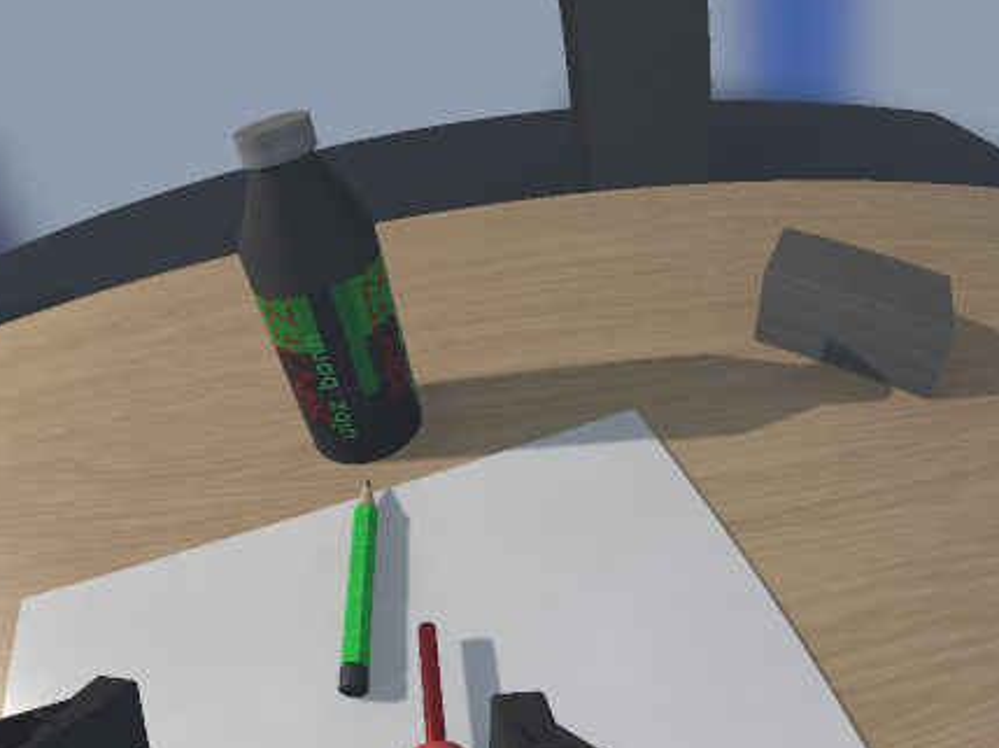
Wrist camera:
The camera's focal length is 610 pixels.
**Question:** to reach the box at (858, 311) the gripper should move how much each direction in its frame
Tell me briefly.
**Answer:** 23.4 cm right, 11.3 cm up and 14.5 cm forward.

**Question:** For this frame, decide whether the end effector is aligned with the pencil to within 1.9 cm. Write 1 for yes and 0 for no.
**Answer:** 1

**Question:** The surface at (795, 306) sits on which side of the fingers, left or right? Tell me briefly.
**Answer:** Right!

